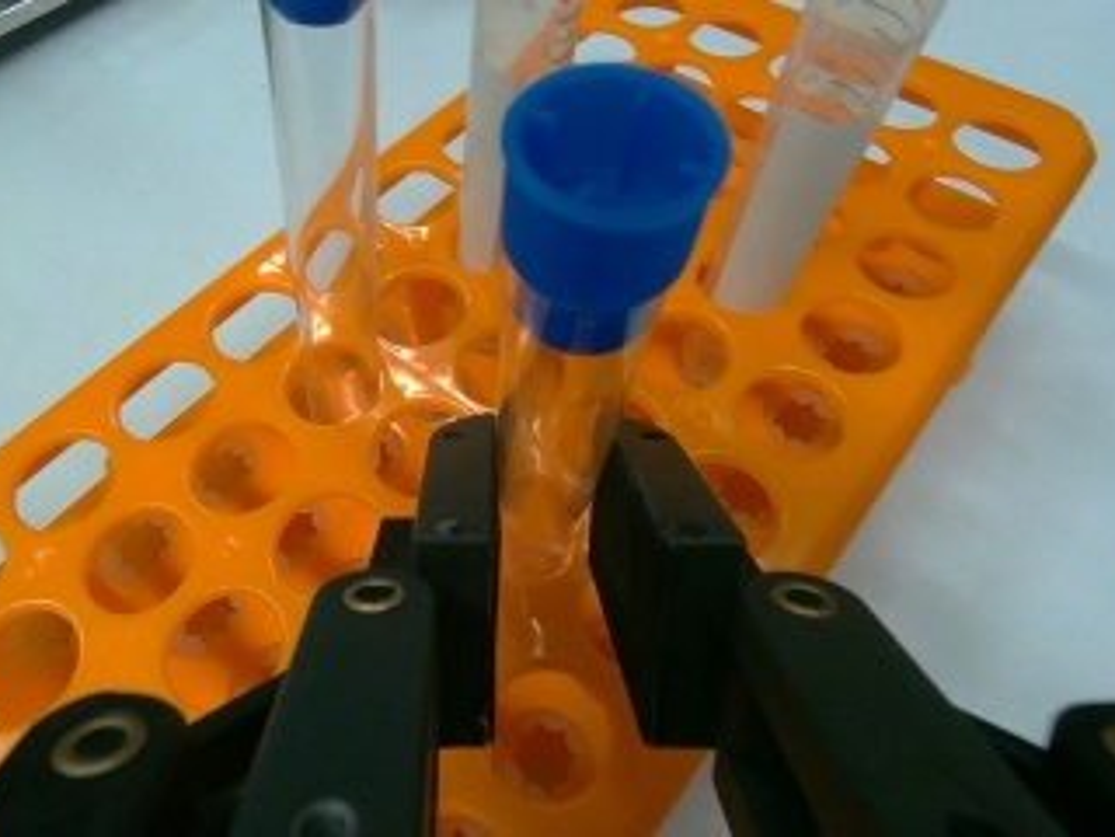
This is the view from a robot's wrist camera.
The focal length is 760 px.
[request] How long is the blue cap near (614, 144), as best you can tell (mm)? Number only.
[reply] 21
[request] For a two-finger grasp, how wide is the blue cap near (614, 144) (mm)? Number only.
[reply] 14
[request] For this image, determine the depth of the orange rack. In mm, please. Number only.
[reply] 124
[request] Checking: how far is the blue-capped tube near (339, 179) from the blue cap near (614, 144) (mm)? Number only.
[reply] 62
